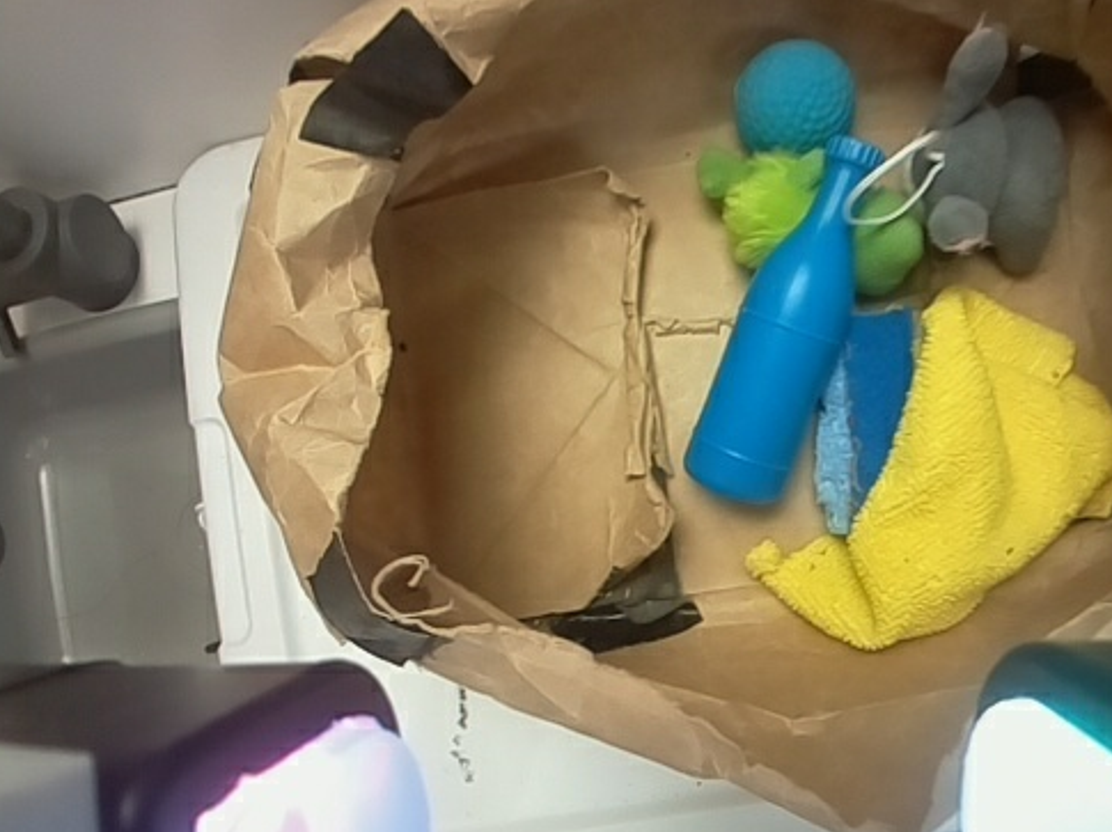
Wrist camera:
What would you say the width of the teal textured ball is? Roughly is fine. About 39 millimetres.
